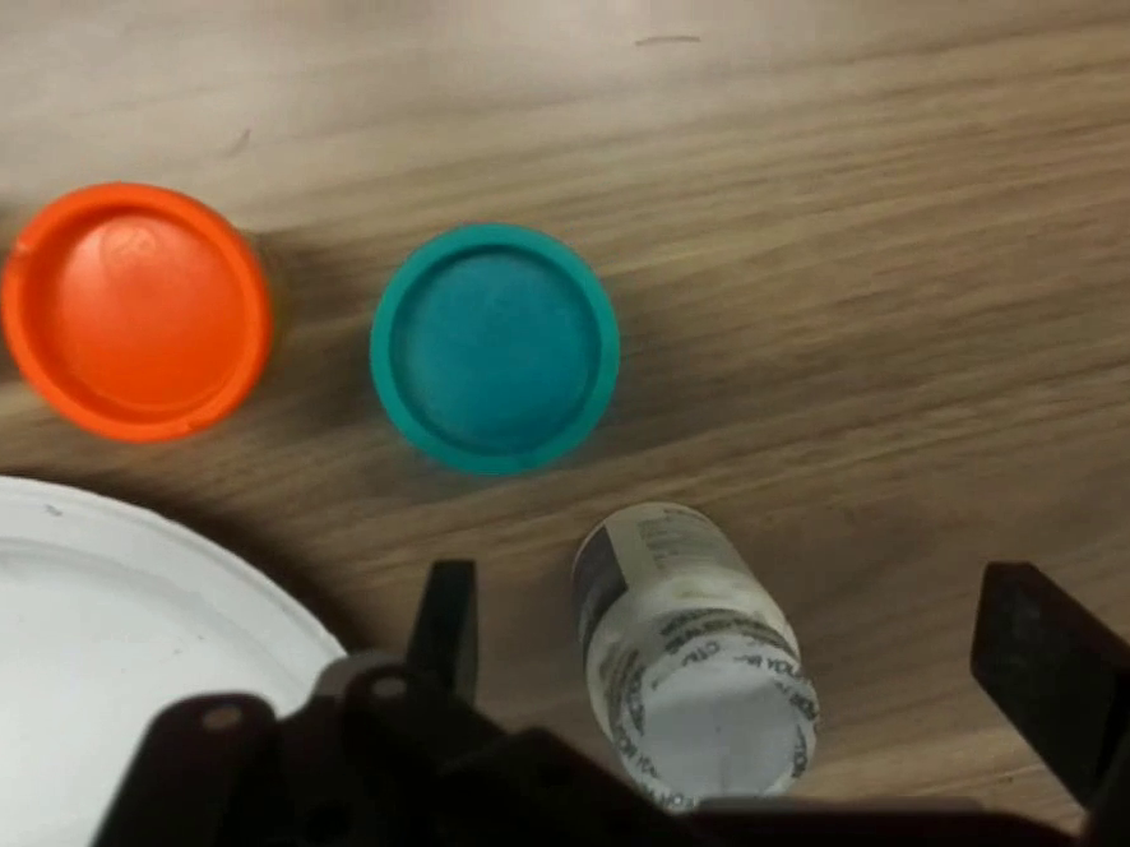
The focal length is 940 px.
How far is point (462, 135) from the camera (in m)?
0.231
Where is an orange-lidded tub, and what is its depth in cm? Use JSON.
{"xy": [139, 313], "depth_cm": 18.7}
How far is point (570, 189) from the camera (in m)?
0.235
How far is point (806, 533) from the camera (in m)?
0.259
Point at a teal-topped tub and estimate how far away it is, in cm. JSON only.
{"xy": [495, 350], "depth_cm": 19.5}
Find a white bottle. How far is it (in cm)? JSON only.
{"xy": [698, 649], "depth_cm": 17.6}
